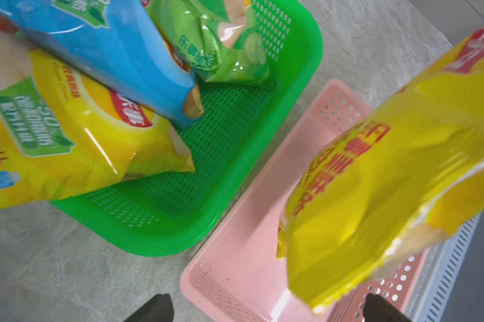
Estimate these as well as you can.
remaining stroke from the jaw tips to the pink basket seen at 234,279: 14.5 cm
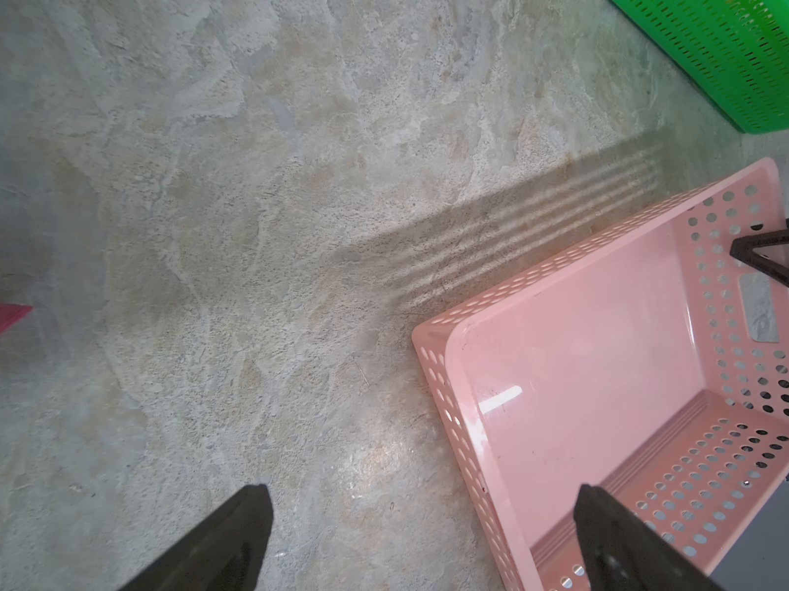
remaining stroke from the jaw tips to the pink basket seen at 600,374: 18.6 cm
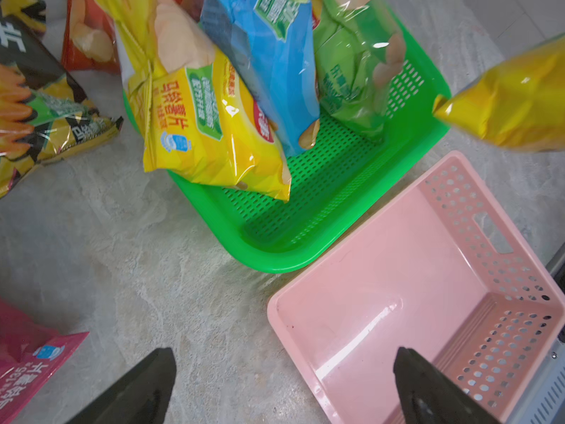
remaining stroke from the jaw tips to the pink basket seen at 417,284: 21.5 cm
